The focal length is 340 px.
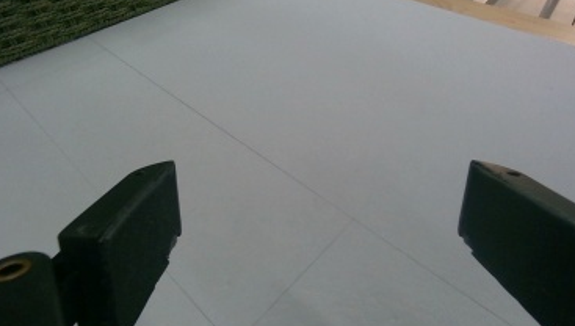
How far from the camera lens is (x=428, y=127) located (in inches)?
9.93

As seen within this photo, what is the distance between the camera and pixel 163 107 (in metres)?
0.28

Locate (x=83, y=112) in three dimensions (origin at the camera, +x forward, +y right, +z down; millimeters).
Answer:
(275, -166, -42)

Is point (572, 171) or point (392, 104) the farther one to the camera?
point (392, 104)

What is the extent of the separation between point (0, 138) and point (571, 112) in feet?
1.43

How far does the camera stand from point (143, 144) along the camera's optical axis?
0.25 m

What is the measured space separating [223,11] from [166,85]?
14.9cm

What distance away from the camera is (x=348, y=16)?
0.38 m

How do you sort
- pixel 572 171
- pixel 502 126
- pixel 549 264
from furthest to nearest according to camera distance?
pixel 502 126
pixel 572 171
pixel 549 264

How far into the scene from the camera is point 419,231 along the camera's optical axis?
195mm

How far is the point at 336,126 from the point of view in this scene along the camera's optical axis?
0.843ft

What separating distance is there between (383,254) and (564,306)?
0.12 meters

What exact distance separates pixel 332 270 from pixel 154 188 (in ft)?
0.41

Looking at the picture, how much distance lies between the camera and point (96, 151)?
0.804 ft

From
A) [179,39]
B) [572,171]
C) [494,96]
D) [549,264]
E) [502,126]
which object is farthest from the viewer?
[179,39]

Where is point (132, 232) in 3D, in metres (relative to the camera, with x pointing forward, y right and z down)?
(0.071, -0.032, 0.015)

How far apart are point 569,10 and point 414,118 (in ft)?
6.58

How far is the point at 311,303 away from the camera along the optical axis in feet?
0.56

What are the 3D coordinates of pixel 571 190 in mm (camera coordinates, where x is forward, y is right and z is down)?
(210, 176, 17)

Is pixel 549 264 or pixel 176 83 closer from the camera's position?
pixel 549 264

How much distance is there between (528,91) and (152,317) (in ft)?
1.04

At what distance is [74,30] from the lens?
349 mm

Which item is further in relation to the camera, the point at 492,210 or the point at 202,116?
the point at 202,116
